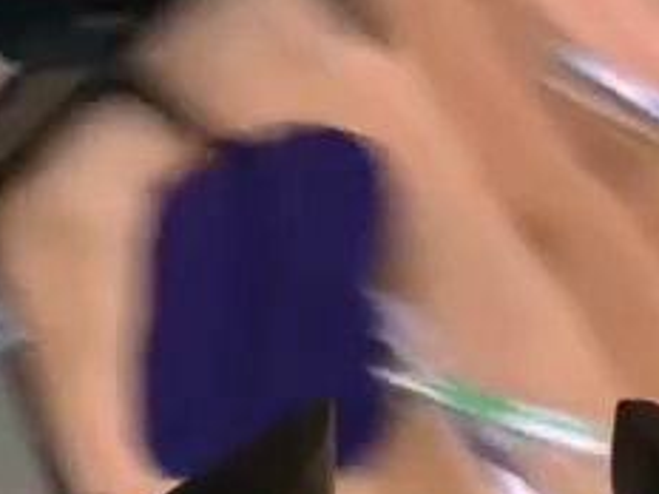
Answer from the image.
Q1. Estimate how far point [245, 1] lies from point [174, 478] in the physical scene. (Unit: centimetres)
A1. About 29.2 cm.

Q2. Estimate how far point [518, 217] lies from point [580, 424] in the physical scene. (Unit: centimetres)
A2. About 10.4 cm.

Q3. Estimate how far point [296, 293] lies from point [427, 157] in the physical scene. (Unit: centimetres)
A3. About 10.2 cm.

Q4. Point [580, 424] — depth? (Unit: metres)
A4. About 0.403 m.

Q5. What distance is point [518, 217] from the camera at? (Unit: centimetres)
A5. About 44.3 cm.

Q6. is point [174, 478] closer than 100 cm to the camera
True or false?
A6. True.

